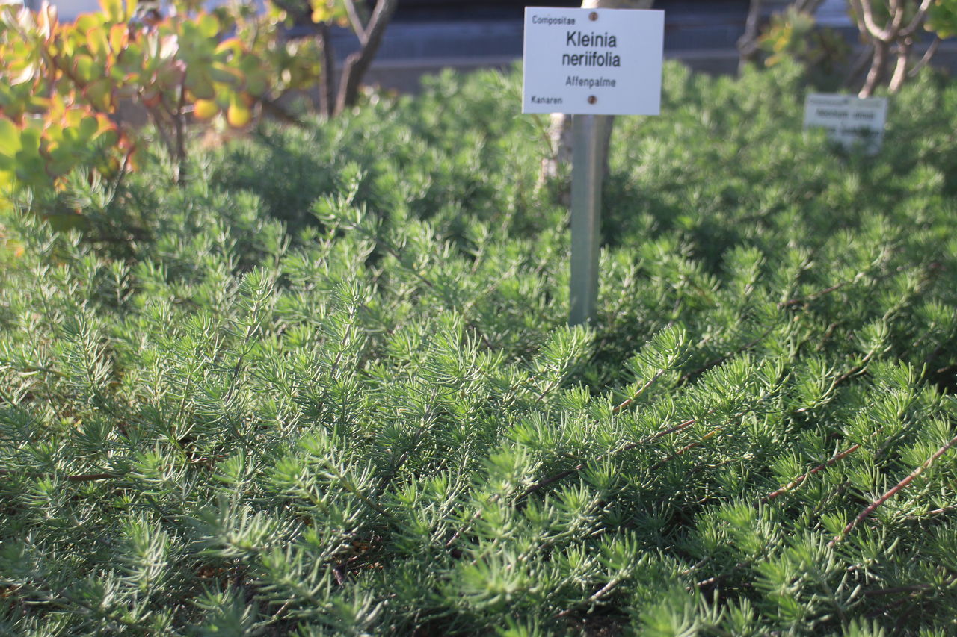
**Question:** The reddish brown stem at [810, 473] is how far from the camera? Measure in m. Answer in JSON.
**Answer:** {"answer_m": 0.59}

